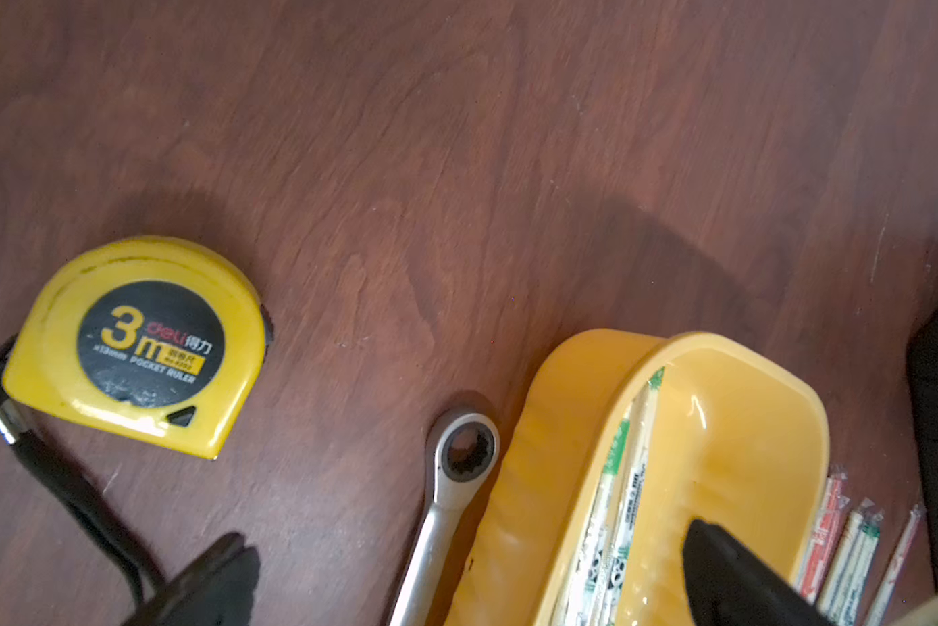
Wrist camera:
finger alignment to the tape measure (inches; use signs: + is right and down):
-3.7, -0.7
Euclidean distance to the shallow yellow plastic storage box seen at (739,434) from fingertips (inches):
8.0
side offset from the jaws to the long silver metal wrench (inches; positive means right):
-0.2
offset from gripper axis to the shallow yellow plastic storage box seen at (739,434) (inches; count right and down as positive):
5.5, 3.5
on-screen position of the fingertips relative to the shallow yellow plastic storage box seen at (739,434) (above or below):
below
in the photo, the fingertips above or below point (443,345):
below
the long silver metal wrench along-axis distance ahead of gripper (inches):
3.6
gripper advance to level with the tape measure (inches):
1.7
